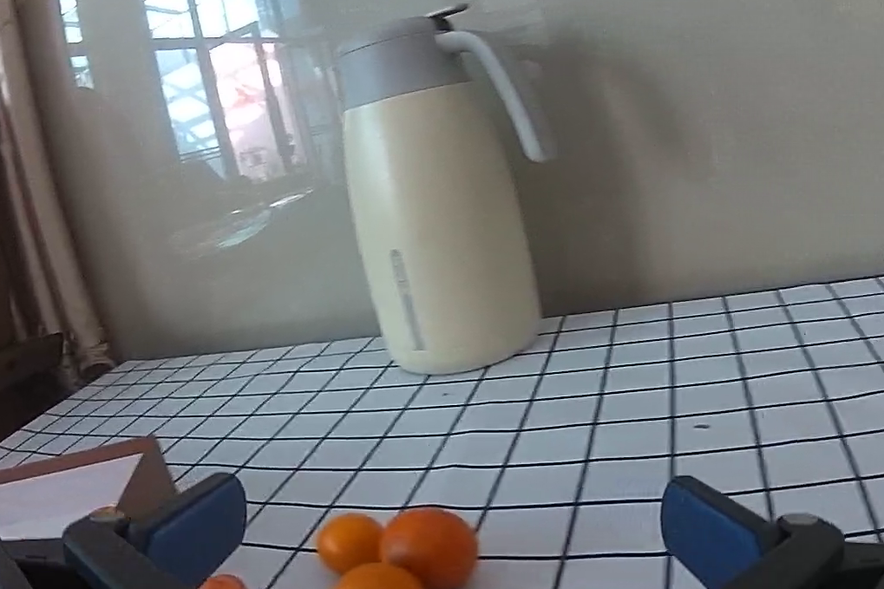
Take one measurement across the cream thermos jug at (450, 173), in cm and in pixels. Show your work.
Physical size ≈ 26.6 cm
Endpoints: (419, 17), (489, 363)
Size in the image = sqrt((489 - 419)^2 + (363 - 17)^2) = 353 px
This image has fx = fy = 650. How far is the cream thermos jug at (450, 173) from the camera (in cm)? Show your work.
Distance = focal length * physical size / size in the image = 650 * 26.6 / 353 = 49.0 cm
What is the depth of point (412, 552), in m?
0.25
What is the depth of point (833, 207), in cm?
49.2
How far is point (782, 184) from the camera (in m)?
0.50
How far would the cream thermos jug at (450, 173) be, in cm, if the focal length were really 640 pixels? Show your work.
Distance = focal length * physical size / size in the image = 640 * 26.6 / 353 = 48.2 cm
